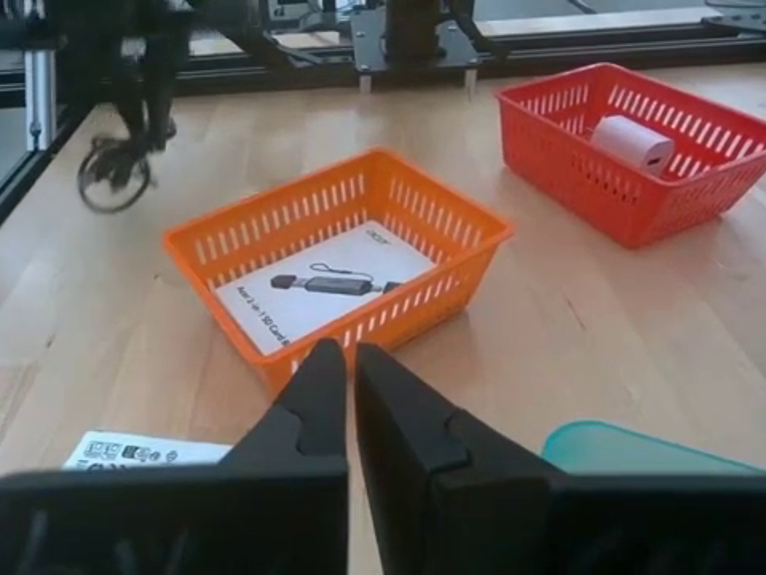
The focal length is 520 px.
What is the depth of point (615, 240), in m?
0.334
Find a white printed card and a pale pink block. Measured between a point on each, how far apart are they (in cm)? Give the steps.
White printed card: pixel (324, 288), depth ≈ 29.6 cm
Pale pink block: pixel (632, 144), depth ≈ 34.4 cm
Difference in the image plane ≈ 22.8 cm
Depth difference = 34.4 − 29.6 = 4.8 cm
Straight-line distance = √(difference in the image plane² + depth difference²) = √(22.8² + 4.8²) = 23.3 cm
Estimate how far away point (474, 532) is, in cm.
5.2
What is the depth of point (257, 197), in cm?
29.8
